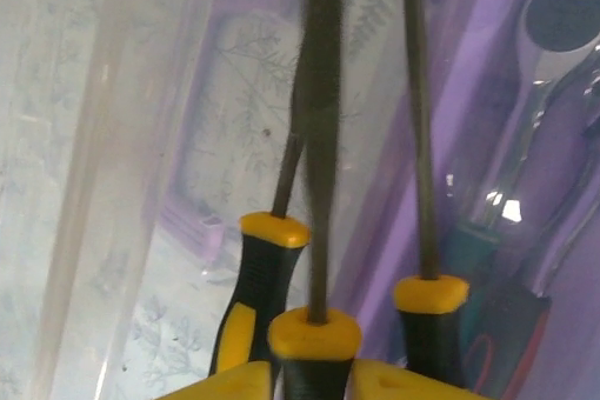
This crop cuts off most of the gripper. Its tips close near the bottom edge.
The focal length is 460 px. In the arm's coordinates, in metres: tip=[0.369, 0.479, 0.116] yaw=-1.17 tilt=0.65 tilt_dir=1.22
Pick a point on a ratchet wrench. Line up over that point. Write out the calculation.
Ratchet wrench: at (562, 8)
Spot straight below the gripper: (311, 382)
Offset right in the image ≈ 0.046 m
Offset up in the image ≈ 0.096 m
Image right, in the arm's axes = (cos(yaw), sin(yaw)) = (cos(-1.17), sin(-1.17)) = (0.390, -0.921)
Image up, in the arm's axes = (-sin(yaw), cos(yaw)) = (0.921, 0.390)
Move = offset right * image right + offset up * image up = 0.046 * (0.390, -0.921) + 0.096 * (0.921, 0.390) = (0.106, -0.005) m
Target = tip + move = (0.369, 0.479) + (0.106, -0.005) = (0.475, 0.474) m
Length of the move = sqrt(0.106^2 + (-0.005)^2) = 0.106 m
Lined up already (within 0.02 m)? 0.106 >= 0.02, so no
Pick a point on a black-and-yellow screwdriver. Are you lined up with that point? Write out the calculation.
Black-and-yellow screwdriver: at (310, 340)
Spot straight below the gripper: (311, 382)
Offset right in the image ≈ 0.004 m
Offset up in the image ≈ 0.012 m
Image right, in the arm's axes = (cos(yaw), sin(yaw)) = (cos(-1.17), sin(-1.17)) = (0.390, -0.921)
Image up, in the arm's axes = (-sin(yaw), cos(yaw)) = (0.921, 0.390)
Move = offset right * image right + offset up * image up = 0.004 * (0.390, -0.921) + 0.012 * (0.921, 0.390) = (0.013, 0.001) m
Target = tip + move = (0.369, 0.479) + (0.013, 0.001) = (0.382, 0.480) m
Length of the move = sqrt(0.013^2 + 0.001^2) = 0.013 m
Lined up (within 0.02 m)? 0.013 < 0.02, so yes
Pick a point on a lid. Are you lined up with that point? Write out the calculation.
Lid: at (79, 198)
Spot straight below the gripper: (311, 382)
Offset right in the image ≈ -0.204 m
Offset up in the image ≈ 0.041 m
Image right, in the arm's axes = (cos(yaw), sin(yaw)) = (cos(-1.17), sin(-1.17)) = (0.390, -0.921)
Image up, in the arm's axes = (-sin(yaw), cos(yaw)) = (0.921, 0.390)
Move = offset right * image right + offset up * image up = -0.204 * (0.390, -0.921) + 0.041 * (0.921, 0.390) = (-0.042, 0.204) m
Target = tip + move = (0.369, 0.479) + (-0.042, 0.204) = (0.327, 0.683) m
Length of the move = sqrt((-0.042)^2 + 0.204^2) = 0.208 m
Lined up (within 0.02 m)? 0.208 >= 0.02, so no
